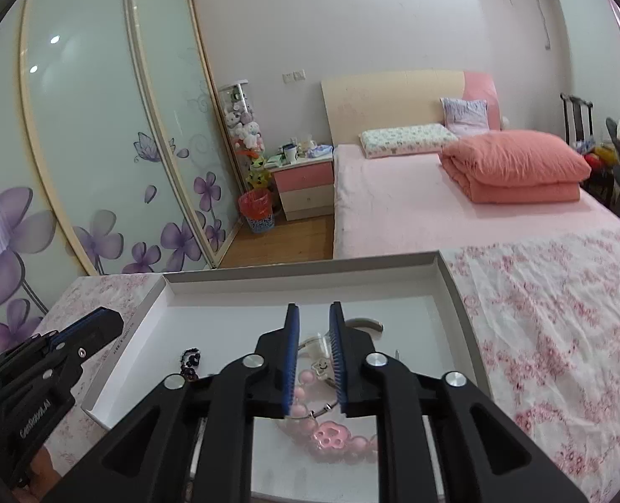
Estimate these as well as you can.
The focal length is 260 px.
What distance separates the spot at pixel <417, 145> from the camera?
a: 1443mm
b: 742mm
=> a
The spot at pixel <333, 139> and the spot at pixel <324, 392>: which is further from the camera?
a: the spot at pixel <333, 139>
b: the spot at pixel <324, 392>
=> a
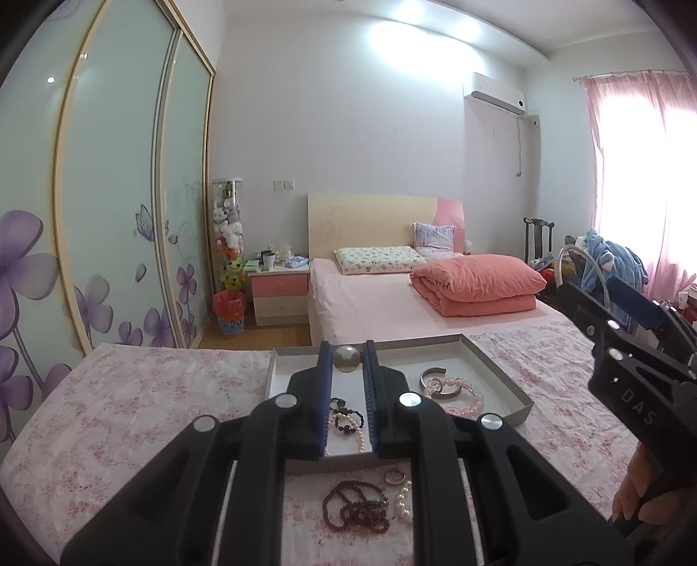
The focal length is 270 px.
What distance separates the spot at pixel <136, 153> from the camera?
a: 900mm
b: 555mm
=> a
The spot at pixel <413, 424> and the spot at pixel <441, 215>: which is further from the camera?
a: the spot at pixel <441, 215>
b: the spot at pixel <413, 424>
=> a
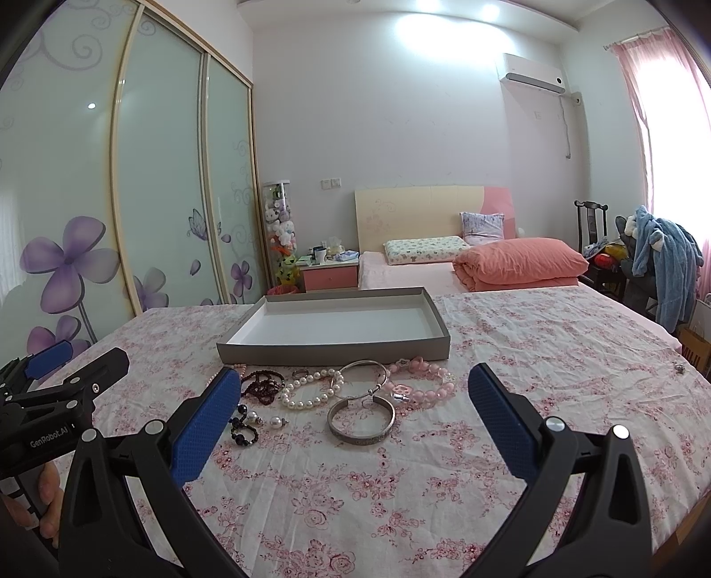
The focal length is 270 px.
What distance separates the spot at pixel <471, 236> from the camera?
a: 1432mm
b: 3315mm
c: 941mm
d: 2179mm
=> d
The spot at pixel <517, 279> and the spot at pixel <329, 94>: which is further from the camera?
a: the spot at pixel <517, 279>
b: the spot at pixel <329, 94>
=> b
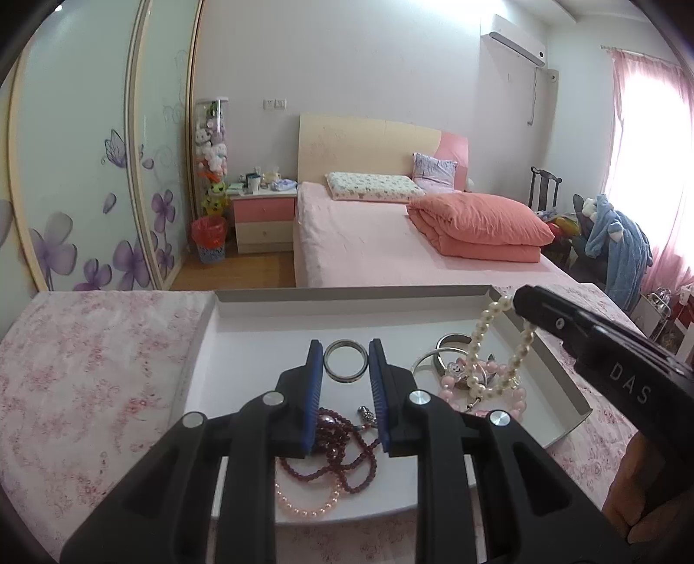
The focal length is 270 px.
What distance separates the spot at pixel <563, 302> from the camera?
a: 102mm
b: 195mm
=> a
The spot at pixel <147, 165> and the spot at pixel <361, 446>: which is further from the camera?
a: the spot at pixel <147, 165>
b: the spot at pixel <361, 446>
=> a
